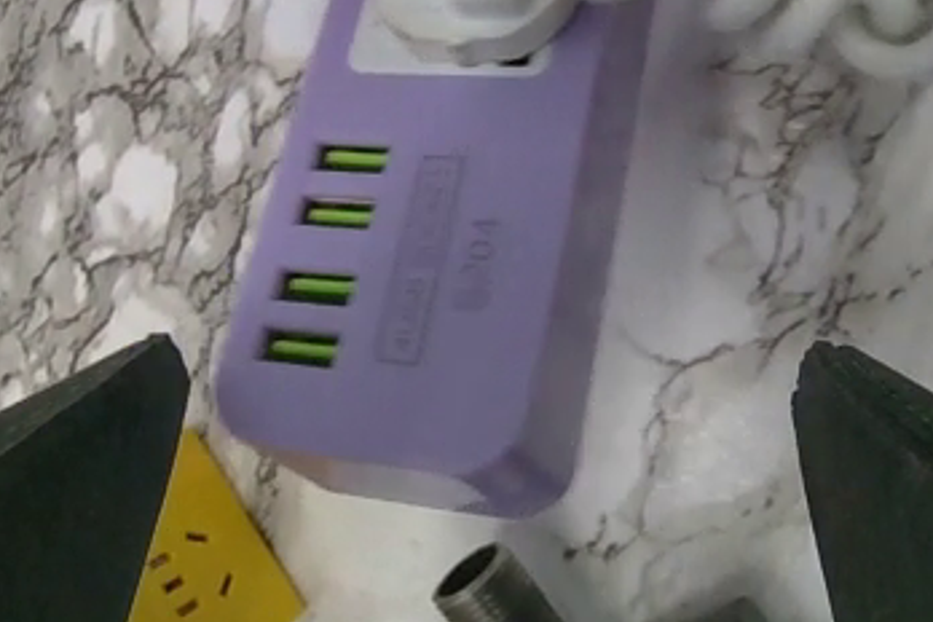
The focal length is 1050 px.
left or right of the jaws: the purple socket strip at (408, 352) Left.
